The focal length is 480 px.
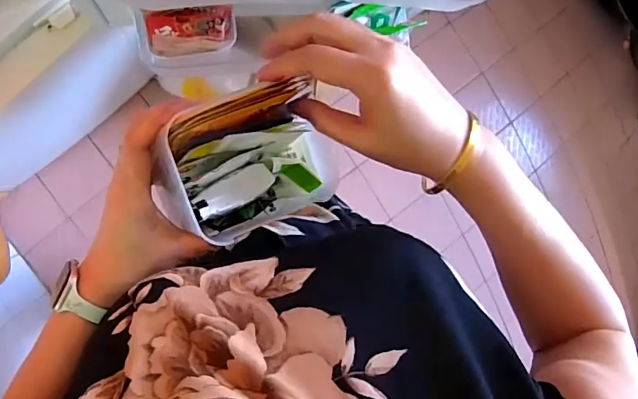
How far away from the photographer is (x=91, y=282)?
0.34 metres

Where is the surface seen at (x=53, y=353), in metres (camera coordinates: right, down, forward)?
(-0.215, 0.125, 0.333)

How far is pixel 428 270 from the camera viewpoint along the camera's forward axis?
0.29 metres

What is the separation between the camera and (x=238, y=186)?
1.117 feet

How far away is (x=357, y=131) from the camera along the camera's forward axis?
31.8 cm

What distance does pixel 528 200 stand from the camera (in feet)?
1.08

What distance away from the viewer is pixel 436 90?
316 mm

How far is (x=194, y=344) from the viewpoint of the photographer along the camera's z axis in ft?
0.83

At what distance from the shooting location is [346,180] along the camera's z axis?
60.20 inches

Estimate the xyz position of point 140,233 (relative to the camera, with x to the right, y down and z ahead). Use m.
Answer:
(-0.135, 0.024, 0.346)

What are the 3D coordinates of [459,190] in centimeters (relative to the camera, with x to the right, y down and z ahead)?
(9.9, -0.9, 32.7)

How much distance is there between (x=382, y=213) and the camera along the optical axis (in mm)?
1544
